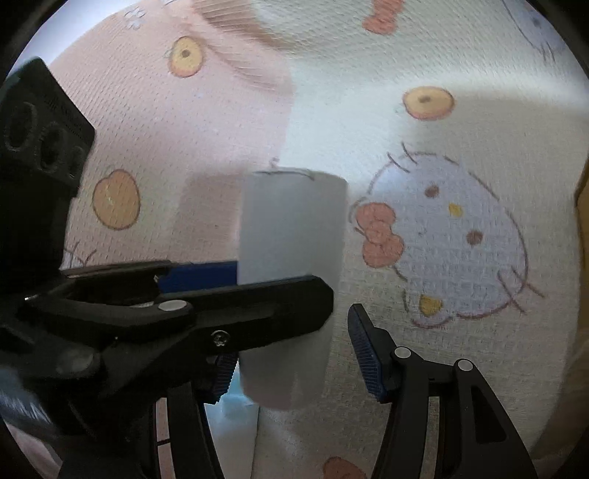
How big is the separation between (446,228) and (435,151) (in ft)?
0.22

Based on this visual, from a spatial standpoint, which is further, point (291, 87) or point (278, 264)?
point (291, 87)

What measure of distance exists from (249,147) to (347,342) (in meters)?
0.23

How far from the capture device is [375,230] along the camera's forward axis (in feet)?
0.49

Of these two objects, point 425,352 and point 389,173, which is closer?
point 425,352

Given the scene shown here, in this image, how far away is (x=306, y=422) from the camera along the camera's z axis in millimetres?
123

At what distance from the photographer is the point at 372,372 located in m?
0.07

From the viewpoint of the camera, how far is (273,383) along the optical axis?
0.09m

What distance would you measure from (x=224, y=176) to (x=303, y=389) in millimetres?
230

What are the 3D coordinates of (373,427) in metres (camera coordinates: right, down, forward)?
(0.046, 0.107, 0.098)

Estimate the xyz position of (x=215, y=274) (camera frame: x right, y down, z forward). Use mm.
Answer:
(-41, 13, 110)

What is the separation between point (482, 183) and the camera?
0.11 meters

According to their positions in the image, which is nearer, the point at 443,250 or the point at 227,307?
the point at 227,307

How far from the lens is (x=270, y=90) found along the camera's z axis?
22.9cm

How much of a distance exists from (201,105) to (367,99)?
195 mm

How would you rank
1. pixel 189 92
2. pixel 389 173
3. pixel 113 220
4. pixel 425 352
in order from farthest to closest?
pixel 189 92
pixel 113 220
pixel 389 173
pixel 425 352

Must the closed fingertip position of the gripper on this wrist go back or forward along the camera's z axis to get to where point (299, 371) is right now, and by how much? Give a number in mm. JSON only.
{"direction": "back", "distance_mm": 42}

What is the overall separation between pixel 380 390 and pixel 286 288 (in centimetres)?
4.8

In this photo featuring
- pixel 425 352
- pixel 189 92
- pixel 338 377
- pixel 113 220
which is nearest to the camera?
pixel 425 352

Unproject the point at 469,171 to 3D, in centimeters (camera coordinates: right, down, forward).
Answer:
(12.0, -5.4, 11.6)

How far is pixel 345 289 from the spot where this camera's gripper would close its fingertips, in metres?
0.04

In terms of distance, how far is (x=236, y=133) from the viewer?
0.24 metres

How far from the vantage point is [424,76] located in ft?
0.50

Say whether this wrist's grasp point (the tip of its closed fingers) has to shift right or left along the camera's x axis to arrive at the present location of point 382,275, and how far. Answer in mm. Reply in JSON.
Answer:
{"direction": "right", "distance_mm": 53}

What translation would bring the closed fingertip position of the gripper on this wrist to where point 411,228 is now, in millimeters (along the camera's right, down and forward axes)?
(73, -49, 4)

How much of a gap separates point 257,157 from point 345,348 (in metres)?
0.22

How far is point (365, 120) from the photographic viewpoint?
7.60 inches
